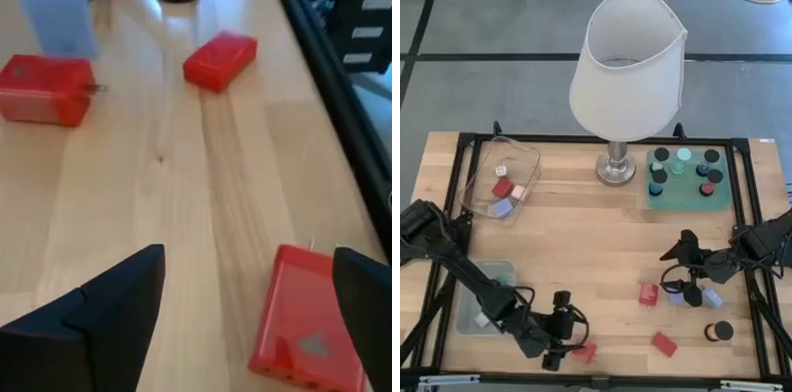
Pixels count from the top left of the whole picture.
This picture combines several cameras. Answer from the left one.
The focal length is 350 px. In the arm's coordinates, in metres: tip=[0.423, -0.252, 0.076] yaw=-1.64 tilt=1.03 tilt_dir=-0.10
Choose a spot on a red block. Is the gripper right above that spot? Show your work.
Red block: pixel (308, 333)
Spot straight below the gripper: (227, 339)
Error right in the picture ≈ 0.031 m
Error up in the picture ≈ -0.006 m
Picture right, in the arm's axes = (cos(yaw), sin(yaw)) = (cos(-1.64), sin(-1.64)) = (-0.069, -0.998)
Picture up, in the arm's axes = (-sin(yaw), cos(yaw)) = (0.998, -0.069)
Move = error right · picture right + error up · picture up = 0.031 · (-0.069, -0.998) + (-0.006) · (0.998, -0.069) = (-0.008, -0.031) m
Target = tip + move = (0.423, -0.252) + (-0.008, -0.031) = (0.415, -0.283) m
Length of the move = √((-0.008)² + (-0.031)²) = 0.032 m
Lined up (within 0.02 m)? 0.032 ≥ 0.02, so no
